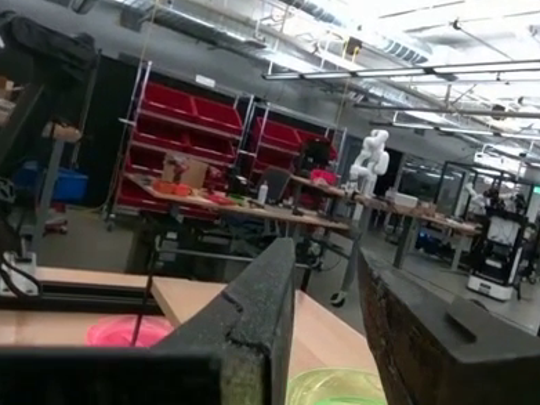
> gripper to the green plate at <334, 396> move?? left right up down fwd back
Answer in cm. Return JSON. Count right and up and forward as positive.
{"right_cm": 2.9, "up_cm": -19.4, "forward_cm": 14.0}
